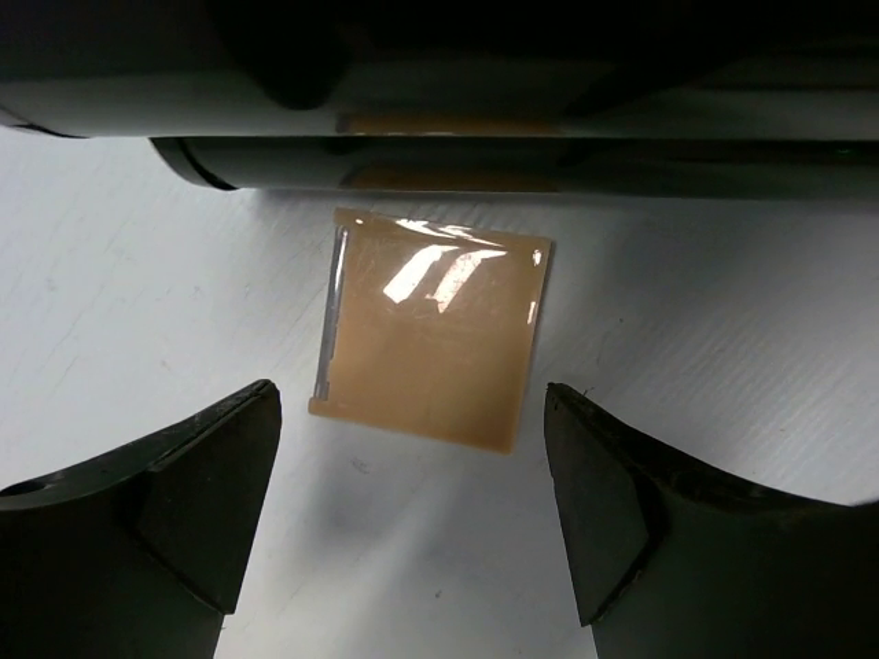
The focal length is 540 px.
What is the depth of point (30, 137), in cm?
19.5
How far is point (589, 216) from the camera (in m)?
0.163
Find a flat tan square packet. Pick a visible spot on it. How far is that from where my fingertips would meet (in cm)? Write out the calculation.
Where the fingertips would meet: pixel (409, 395), depth ≈ 14.9 cm
Flat tan square packet: pixel (431, 330), depth ≈ 17.0 cm
Forward = object depth - fingertip depth = 17.0 - 14.9 = 2.1 cm
Right of the fingertips ≈ 0.6 cm
Down from the fingertips ≈ -1.8 cm
Distance = √(forward² + right² + down²) = √(2.1² + 0.6² + (-1.8)²) = 2.8 cm
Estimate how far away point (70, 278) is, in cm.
19.8
